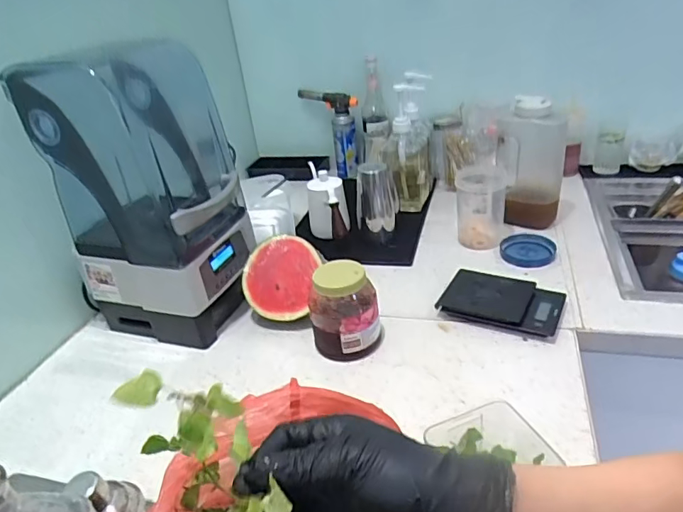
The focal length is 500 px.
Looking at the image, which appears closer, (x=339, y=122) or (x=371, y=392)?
(x=371, y=392)

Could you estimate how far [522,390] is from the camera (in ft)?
2.238

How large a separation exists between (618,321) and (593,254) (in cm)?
22.0

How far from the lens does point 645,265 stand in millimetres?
1043

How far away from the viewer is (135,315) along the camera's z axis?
2.764 ft

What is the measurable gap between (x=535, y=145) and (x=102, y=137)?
0.867 m

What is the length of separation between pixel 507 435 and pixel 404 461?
1.224 feet

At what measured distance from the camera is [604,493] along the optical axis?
293 mm

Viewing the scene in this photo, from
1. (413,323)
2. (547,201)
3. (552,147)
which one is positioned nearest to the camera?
(413,323)

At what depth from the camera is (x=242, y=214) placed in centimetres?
89.5

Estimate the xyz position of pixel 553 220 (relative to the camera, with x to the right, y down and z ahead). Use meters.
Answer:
(0.447, -0.074, 1.042)

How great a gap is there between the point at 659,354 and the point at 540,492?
2.033 feet

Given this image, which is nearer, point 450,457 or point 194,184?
point 450,457

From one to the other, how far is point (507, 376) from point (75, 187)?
683 mm

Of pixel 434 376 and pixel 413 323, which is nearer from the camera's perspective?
pixel 434 376

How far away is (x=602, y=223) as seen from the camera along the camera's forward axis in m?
1.068

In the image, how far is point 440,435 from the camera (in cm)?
50.6

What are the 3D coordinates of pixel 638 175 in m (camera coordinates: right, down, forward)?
(0.715, -0.193, 1.187)

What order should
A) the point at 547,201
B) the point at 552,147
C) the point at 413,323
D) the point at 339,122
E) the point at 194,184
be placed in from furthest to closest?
1. the point at 339,122
2. the point at 552,147
3. the point at 547,201
4. the point at 194,184
5. the point at 413,323

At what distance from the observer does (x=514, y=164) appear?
1.127 m

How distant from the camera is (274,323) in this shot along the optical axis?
2.818 feet

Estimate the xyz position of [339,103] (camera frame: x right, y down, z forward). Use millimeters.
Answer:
(-5, -395, 1297)

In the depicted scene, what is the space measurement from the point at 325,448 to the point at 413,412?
438 millimetres
